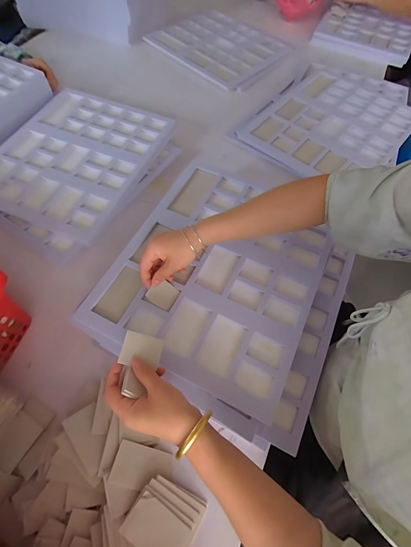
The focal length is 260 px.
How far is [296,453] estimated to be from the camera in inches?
14.98

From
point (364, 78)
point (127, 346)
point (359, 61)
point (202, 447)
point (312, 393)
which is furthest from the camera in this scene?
point (359, 61)

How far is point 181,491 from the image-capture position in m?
0.390

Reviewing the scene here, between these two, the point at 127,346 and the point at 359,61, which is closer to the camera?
the point at 127,346

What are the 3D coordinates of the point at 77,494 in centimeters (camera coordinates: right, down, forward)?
(-18.3, 31.8, 37.8)

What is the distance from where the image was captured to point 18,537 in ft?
1.198

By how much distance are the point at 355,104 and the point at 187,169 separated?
566 millimetres

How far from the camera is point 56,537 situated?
358 mm

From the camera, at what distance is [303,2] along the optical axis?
1.012 metres

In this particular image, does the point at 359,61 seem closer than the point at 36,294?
No

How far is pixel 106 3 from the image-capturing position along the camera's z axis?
0.877 m

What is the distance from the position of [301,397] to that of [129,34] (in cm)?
125.9

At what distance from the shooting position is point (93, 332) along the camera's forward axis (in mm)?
428

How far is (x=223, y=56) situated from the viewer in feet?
3.030

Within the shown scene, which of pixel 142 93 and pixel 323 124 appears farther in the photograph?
pixel 142 93

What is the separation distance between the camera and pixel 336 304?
48.4cm

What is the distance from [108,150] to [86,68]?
66.4cm

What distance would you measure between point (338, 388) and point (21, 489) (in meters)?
0.491

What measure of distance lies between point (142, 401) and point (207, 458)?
3.69 inches

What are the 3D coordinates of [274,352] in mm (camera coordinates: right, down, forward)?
(108, 125, 417)

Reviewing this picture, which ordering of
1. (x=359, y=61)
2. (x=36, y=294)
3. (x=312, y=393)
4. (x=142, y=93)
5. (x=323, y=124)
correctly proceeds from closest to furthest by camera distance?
1. (x=312, y=393)
2. (x=36, y=294)
3. (x=323, y=124)
4. (x=359, y=61)
5. (x=142, y=93)

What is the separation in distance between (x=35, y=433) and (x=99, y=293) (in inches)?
9.46

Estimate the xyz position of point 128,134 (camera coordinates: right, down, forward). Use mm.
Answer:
(-203, -365, 693)
